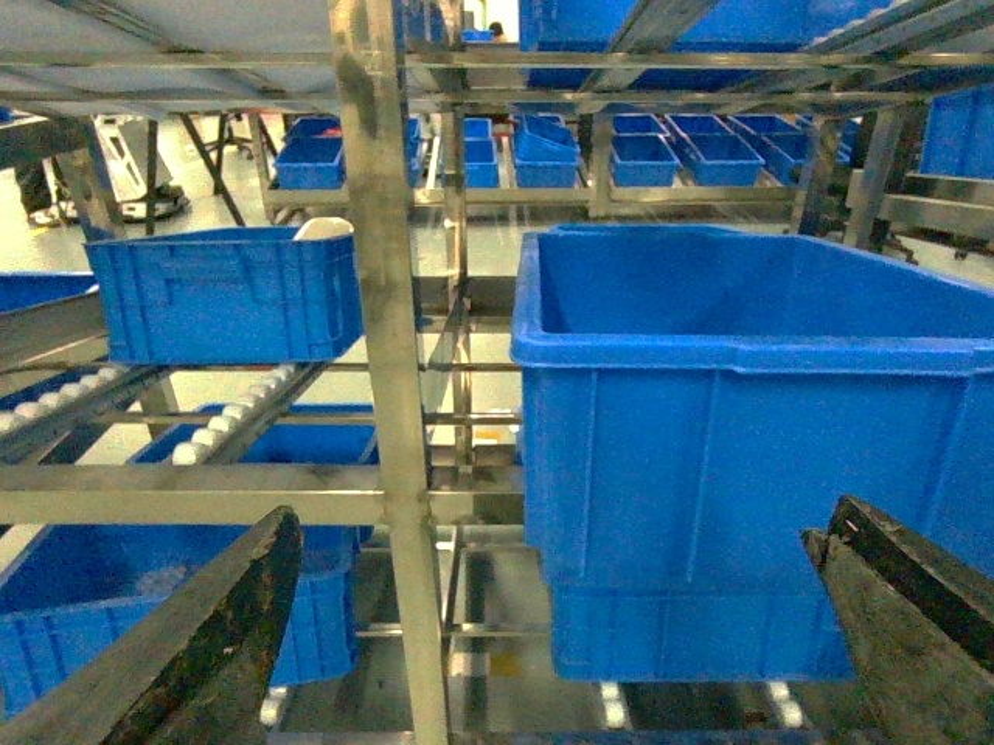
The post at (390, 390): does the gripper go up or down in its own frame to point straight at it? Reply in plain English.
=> In the gripper frame, the vertical direction toward the post at (390, 390) is down.
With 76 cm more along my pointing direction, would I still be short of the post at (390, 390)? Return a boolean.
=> false
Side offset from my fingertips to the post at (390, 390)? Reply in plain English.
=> In the left-right direction, the post at (390, 390) is displaced from the claw by 10.0 cm to the left.
